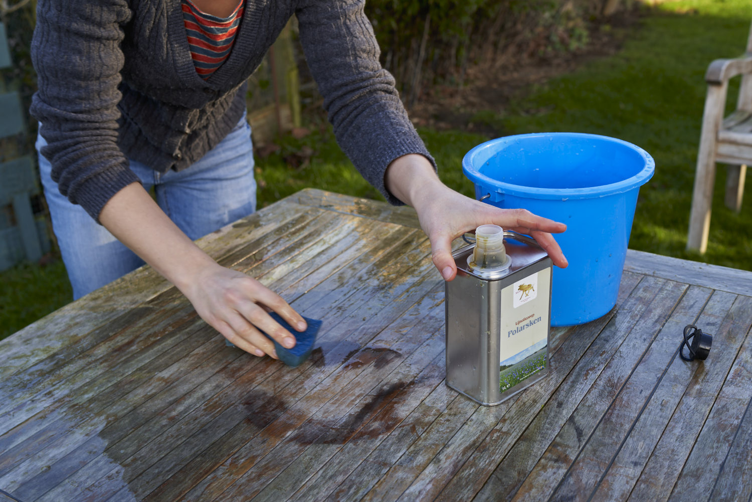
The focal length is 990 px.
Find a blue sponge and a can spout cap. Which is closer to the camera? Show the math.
Blue sponge: pixel (299, 345), depth ≈ 137.5 cm
Can spout cap: pixel (489, 249), depth ≈ 123.6 cm
Comparison: 123.6 < 137.5
Answer: can spout cap
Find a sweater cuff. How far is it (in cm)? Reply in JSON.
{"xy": [102, 189], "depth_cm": 145.2}
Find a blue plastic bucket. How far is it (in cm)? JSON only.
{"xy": [574, 201], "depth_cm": 134.4}
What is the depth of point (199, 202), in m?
1.933
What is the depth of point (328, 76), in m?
1.622
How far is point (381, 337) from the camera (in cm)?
145.3
